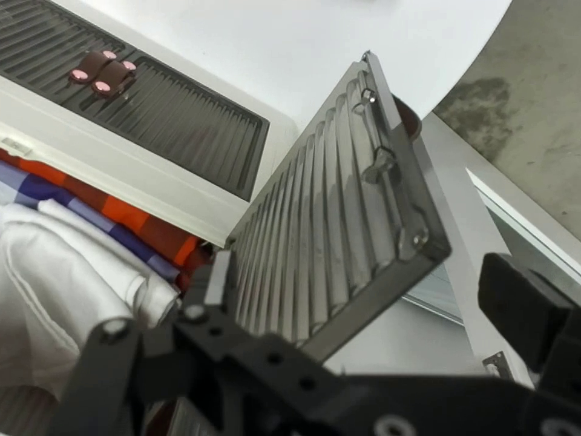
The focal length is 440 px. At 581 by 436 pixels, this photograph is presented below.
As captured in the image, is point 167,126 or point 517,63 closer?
point 167,126

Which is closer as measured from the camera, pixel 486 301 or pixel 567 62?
pixel 486 301

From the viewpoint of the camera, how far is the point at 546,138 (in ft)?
4.744

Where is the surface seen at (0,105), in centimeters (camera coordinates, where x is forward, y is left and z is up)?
(36.4, 24.4, 9.5)

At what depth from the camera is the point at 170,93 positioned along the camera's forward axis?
54.2 centimetres

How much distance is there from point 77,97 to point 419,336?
0.855 m

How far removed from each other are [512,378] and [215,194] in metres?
0.384

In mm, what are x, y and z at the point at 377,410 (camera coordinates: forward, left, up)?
(77, -15, -33)

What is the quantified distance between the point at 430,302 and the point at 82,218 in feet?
3.005

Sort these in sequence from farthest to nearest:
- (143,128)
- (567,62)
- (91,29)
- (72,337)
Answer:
(567,62) > (91,29) > (143,128) > (72,337)

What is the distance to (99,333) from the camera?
0.340 feet

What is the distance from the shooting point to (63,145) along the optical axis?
366mm

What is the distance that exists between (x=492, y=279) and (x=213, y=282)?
0.096 m

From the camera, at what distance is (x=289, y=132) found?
0.618 m

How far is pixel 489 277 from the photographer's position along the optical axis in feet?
0.518

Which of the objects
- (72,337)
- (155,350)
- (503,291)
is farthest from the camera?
(72,337)

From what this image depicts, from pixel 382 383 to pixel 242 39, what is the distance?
580 mm

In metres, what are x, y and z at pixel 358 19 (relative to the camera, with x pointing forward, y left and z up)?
(0.569, -0.086, 0.253)

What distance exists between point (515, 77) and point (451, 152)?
0.410m

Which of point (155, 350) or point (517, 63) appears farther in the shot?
point (517, 63)

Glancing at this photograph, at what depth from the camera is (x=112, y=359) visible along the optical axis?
9.6cm

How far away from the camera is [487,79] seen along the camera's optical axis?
135.5cm

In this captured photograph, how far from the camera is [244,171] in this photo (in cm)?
48.5
